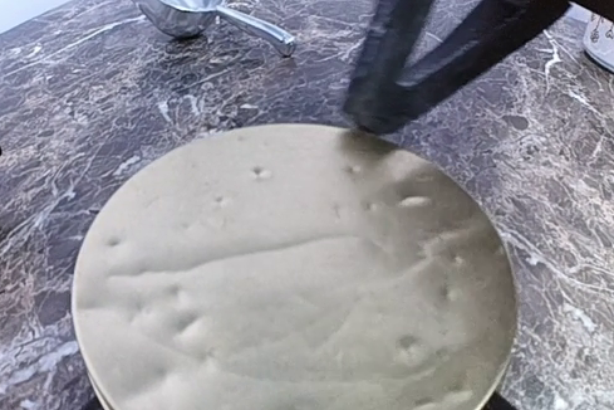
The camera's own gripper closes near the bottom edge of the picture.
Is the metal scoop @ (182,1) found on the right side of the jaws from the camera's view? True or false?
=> false
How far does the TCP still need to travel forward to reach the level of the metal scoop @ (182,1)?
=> Looks like 27.0 cm.
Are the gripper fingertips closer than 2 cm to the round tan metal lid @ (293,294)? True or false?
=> false
